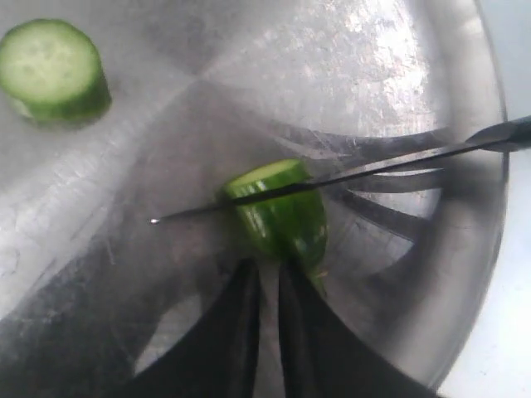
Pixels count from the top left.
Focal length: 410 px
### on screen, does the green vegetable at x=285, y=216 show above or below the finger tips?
Above.

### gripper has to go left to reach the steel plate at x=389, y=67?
Nope.

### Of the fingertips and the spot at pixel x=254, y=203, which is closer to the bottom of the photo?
The fingertips.

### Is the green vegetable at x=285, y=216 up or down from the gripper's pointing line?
Up.

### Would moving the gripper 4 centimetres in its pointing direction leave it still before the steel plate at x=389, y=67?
Yep.

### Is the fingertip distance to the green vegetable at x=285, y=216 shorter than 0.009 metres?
Nope.

